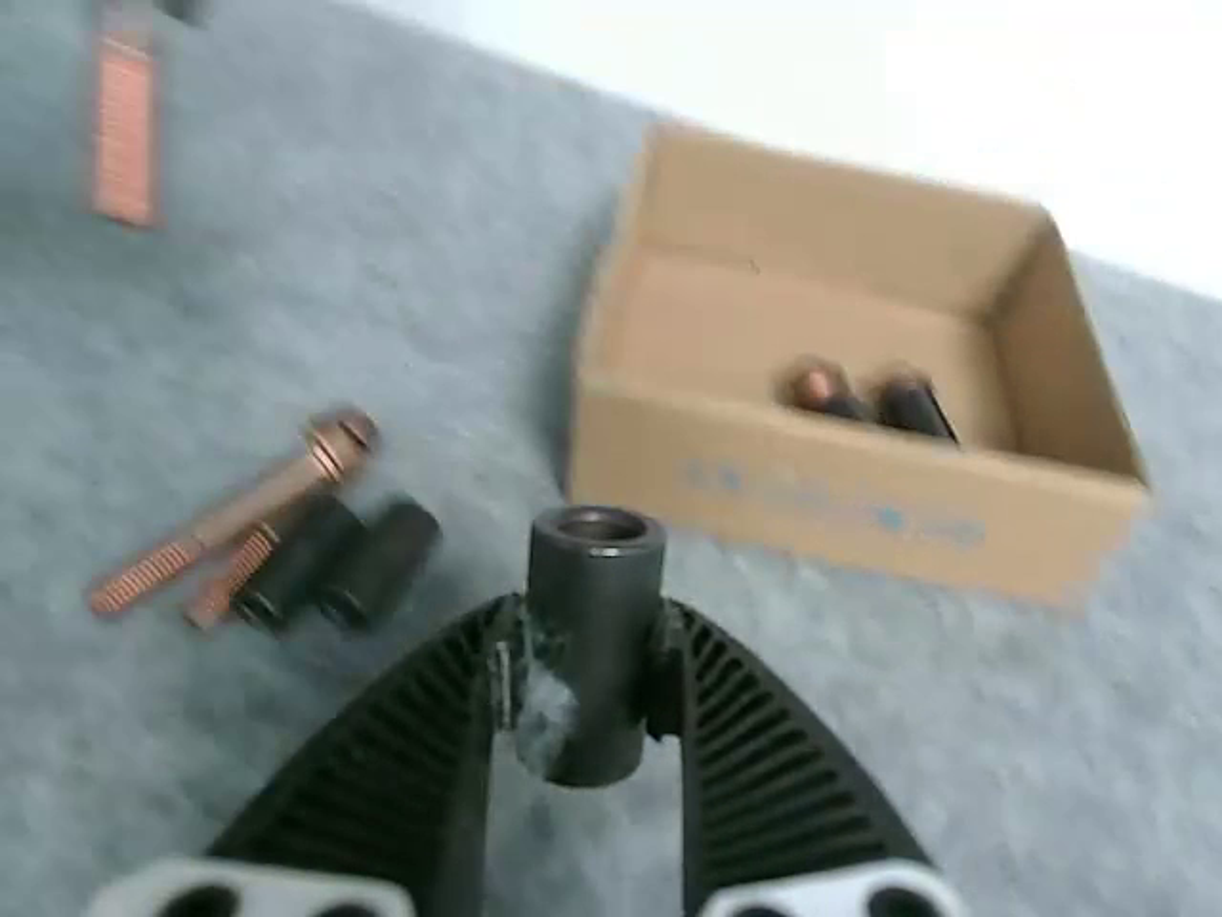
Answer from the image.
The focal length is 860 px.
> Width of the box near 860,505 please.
0.155 m
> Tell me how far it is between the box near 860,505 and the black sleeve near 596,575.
0.135 m
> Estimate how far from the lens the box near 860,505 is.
0.234 m
